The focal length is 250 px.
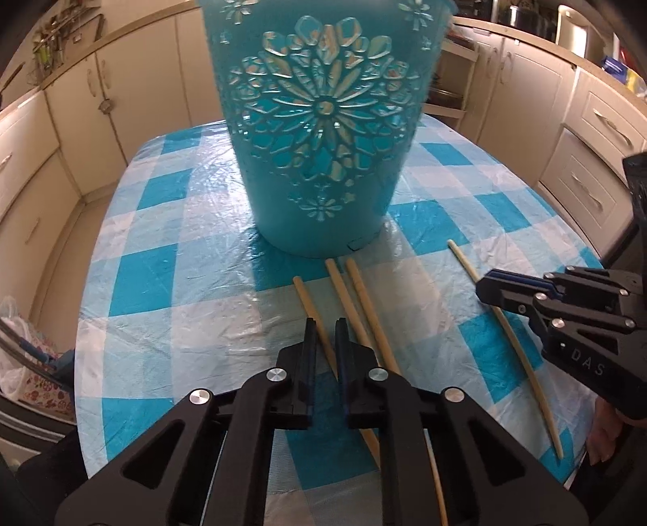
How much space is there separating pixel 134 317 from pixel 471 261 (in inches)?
9.45

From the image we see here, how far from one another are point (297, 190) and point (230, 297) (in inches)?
2.90

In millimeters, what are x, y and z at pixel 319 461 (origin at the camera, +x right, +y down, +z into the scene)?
(-1, 90, 87)

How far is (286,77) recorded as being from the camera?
0.226ft

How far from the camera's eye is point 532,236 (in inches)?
7.17

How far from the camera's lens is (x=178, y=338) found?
120 mm

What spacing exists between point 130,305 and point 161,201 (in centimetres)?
11.0

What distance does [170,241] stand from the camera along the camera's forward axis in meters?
0.164

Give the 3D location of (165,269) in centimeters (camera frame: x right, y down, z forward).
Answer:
(-10.9, 0.4, 14.9)

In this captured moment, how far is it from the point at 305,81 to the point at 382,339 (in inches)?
4.83

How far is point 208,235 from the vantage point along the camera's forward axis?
0.558ft

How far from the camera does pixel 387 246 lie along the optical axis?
16.9 cm

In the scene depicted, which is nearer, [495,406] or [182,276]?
[495,406]

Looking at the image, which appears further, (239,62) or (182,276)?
(182,276)

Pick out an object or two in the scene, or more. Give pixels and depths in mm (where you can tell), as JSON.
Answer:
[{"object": "tall teal basket", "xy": [324, 134], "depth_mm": 89}, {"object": "plastic bag", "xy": [10, 370]}]

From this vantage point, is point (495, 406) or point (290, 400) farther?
point (495, 406)

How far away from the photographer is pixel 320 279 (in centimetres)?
15.1

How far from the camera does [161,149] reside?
0.254 metres
